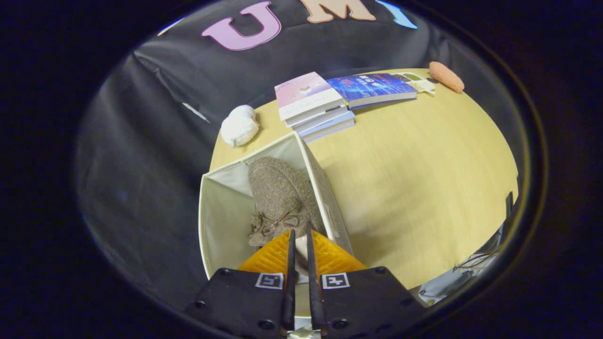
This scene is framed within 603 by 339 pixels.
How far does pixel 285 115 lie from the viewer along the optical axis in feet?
1.118

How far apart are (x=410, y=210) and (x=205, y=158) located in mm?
860

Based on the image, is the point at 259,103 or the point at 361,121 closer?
the point at 361,121

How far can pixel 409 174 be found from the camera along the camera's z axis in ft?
0.913

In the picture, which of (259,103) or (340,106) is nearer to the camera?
(340,106)

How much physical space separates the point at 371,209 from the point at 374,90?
14.22 inches

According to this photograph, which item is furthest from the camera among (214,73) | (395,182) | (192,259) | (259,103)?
(259,103)

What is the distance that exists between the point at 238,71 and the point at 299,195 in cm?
70.9

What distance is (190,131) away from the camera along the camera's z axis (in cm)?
59.3

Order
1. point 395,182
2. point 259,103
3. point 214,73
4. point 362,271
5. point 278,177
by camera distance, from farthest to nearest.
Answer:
point 259,103 > point 214,73 > point 395,182 > point 278,177 > point 362,271

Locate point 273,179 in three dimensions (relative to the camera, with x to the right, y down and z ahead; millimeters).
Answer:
(-45, 6, 219)

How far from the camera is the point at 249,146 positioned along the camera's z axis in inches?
19.61

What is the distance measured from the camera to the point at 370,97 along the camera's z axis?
327 mm

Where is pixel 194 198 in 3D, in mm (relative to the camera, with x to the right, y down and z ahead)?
(-479, 113, 540)

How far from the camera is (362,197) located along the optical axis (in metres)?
0.300

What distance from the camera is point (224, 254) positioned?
0.653 ft

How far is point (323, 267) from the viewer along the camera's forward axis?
0.084 meters

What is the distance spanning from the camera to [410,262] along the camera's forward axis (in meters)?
0.204

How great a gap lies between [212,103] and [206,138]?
0.218 m

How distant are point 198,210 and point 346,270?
2.234ft

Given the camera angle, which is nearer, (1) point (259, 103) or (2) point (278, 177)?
(2) point (278, 177)

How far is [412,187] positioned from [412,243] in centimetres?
13.3

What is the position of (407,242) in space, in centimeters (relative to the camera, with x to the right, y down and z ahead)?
(19.9, 15.0, 22.6)
